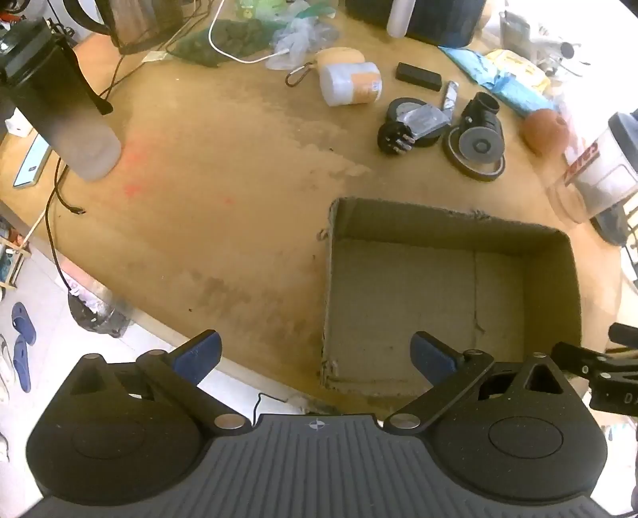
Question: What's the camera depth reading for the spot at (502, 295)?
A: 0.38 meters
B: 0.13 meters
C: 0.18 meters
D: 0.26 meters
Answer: D

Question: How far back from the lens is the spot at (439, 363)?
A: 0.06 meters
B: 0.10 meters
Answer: B

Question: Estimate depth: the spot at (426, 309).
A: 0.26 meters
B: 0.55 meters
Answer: A

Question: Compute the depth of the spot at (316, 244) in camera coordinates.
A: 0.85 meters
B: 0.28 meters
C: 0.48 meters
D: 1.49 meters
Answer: B

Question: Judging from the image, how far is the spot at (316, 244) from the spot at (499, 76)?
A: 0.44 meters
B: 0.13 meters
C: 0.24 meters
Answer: A

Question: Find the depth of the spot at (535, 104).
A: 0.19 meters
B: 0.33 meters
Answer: B

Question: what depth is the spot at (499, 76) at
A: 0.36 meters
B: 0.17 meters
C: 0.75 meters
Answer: A

